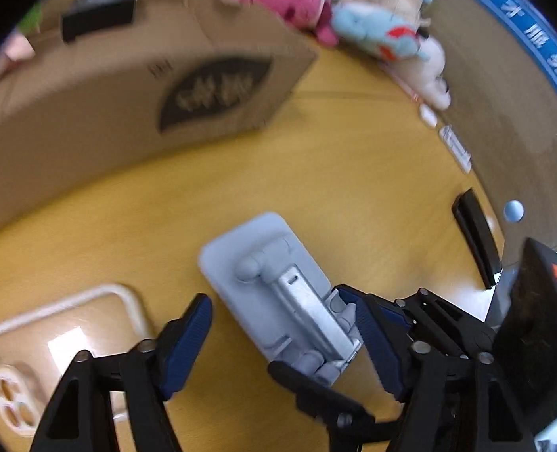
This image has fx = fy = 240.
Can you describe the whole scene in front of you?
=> A small grey and white plastic object lies on a yellowish-brown wooden surface, between the black jaws of my gripper. A brown cardboard box stands behind it, with some colourful soft toys beyond, and part of a white-framed item is at the left. A black object and some other small items lie towards the right edge.
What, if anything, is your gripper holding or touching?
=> My right jaw appears to be touching the end of a small grey and white plastic object.
Find the real distance, not the image one, between the spot at pixel (x=476, y=229) and pixel (x=77, y=201). Report lengths in inches.
=> 17.7
